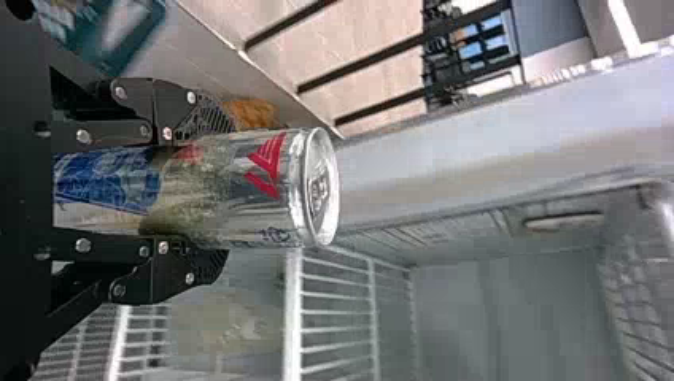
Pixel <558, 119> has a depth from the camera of 19.8 cm.
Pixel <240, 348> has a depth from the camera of 45.9 cm.
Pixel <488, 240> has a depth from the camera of 42.5 cm.
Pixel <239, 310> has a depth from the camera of 46.5 cm.
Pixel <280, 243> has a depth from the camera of 13.8 cm.
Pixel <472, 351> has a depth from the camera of 53.6 cm.
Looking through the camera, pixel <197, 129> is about 14.7 cm away.
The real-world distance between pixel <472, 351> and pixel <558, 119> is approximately 45.6 cm.
